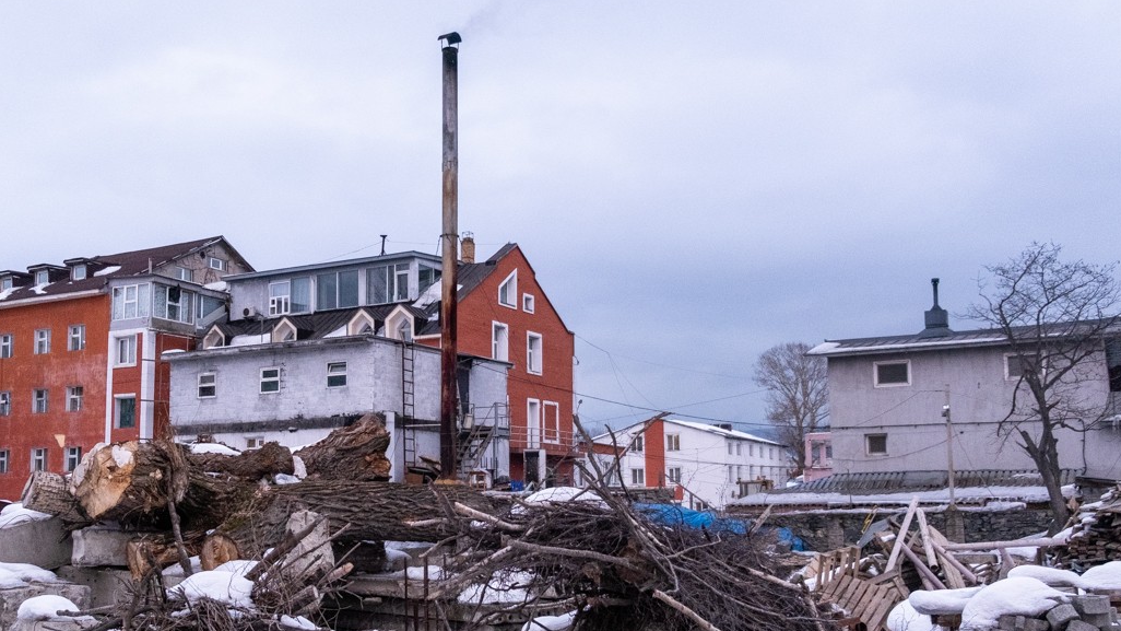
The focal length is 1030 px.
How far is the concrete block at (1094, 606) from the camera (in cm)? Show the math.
Edges: (1071, 604), (1109, 602)
Actual span ~ 26.5 cm
Apparent span = sqrt((1109 - 1071)**2 + (604 - 602)**2) = 38 px
Distance = focal length * actual span / apparent span = 1030 * 26.5 / 38 = 718.3 cm
